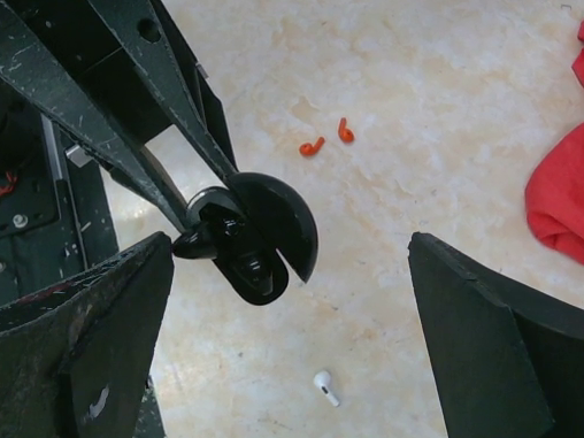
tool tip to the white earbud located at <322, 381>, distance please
315 millimeters
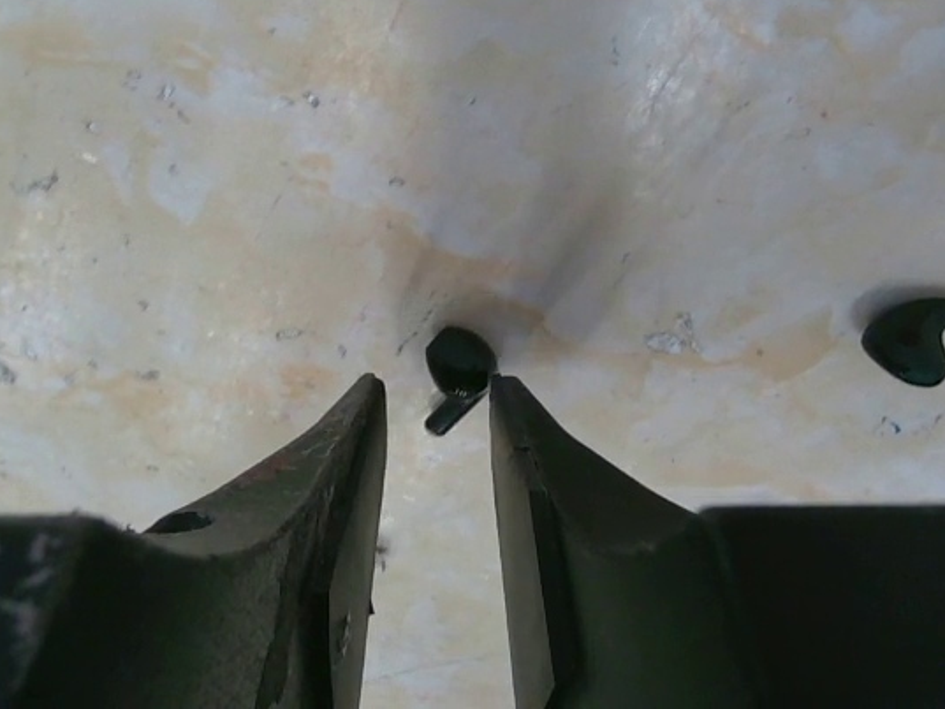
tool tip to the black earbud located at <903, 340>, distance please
93 millimeters
